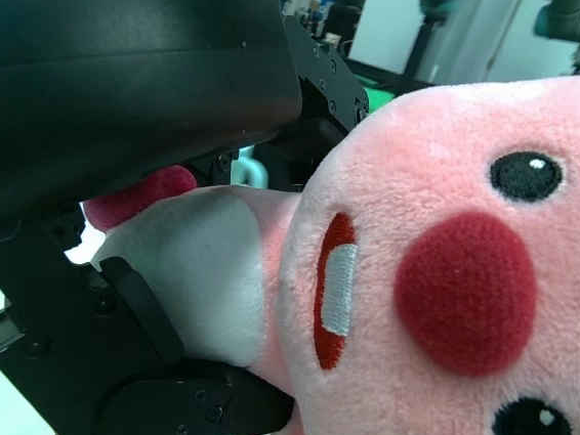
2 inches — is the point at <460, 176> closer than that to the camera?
no
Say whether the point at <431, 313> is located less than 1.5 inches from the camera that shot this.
no
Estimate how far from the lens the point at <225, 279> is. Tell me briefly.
It's 3.5 inches away.
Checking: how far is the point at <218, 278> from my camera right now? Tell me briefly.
It's roughly 3.5 inches from the lens.
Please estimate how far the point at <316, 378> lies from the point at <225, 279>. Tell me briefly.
roughly 1.1 inches
